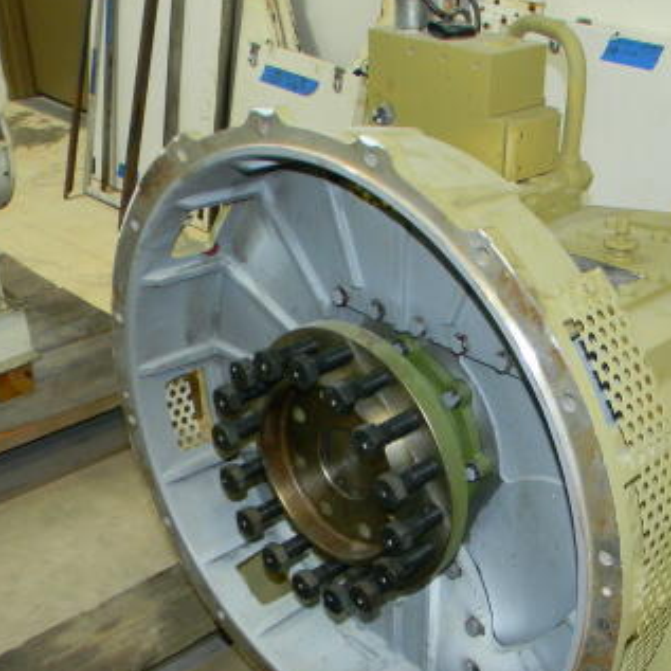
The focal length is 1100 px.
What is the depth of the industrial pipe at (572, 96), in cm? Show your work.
Edge pixels: (529, 14), (585, 169)
True span ≈ 17.7 cm
Span in the image = √((585 - 529)² + (169 - 14)²) = 165 px
Depth = focal length · true span / span in the image = 1100 · 17.7 / 165 = 118.0 cm
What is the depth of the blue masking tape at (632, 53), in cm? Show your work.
Edge pixels: (604, 48), (660, 59)
True span ≈ 12.4 cm
Span in the image = √((660 - 604)² + (59 - 48)²) = 57 px
Depth = focal length · true span / span in the image = 1100 · 12.4 / 57 = 239.3 cm
